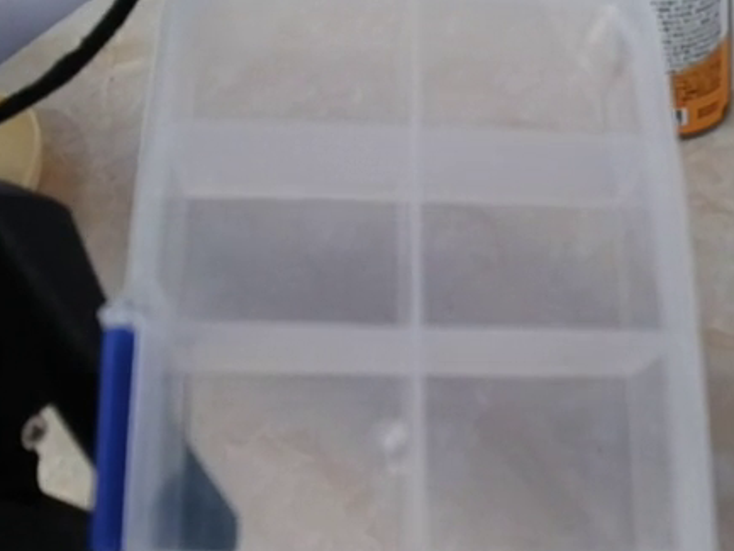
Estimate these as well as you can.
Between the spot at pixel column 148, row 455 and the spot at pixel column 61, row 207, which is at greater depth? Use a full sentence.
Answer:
Comparing the spot at pixel column 148, row 455 with the spot at pixel column 61, row 207, the object at greater depth is the spot at pixel column 61, row 207.
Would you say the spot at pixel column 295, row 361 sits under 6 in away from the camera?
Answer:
Yes
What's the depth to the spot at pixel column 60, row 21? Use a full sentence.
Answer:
The picture puts the spot at pixel column 60, row 21 at a depth of 25.8 in.
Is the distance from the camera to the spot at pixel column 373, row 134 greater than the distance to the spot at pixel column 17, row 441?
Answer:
No
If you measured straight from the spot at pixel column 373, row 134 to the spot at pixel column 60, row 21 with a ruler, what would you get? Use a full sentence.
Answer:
Taking depth into account, the spot at pixel column 373, row 134 and the spot at pixel column 60, row 21 are 24.9 in apart.
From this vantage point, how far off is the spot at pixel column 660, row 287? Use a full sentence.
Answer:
Relative to the camera, the spot at pixel column 660, row 287 sits at a depth of 3.8 in.
